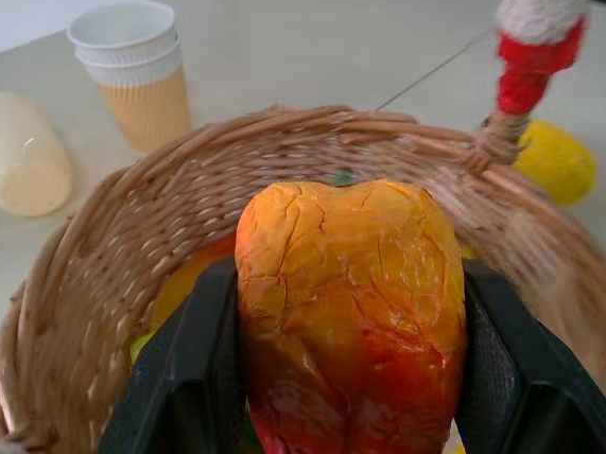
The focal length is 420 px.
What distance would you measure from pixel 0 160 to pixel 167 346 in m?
0.293

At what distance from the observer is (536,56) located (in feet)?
0.420

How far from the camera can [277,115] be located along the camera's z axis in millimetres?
194

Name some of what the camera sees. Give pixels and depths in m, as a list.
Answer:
- red-orange strawberry-shaped fruit [349,307]: 0.072 m

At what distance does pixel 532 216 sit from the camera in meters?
0.165

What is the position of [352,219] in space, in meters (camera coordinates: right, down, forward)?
(0.009, -0.001, 0.078)

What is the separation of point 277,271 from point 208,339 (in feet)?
0.058

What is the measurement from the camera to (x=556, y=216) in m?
0.154

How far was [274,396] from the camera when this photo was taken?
0.075 metres

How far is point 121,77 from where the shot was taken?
0.283 metres

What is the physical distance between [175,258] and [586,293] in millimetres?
172

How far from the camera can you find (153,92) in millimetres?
301

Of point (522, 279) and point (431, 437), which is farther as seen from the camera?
point (522, 279)

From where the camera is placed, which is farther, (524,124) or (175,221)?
(175,221)

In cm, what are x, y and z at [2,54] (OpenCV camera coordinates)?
(-33.8, -19.4, 46.7)

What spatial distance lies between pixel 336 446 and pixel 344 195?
47 millimetres

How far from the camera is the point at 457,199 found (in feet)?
0.632

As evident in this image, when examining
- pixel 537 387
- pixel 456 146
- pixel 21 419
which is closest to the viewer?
pixel 537 387
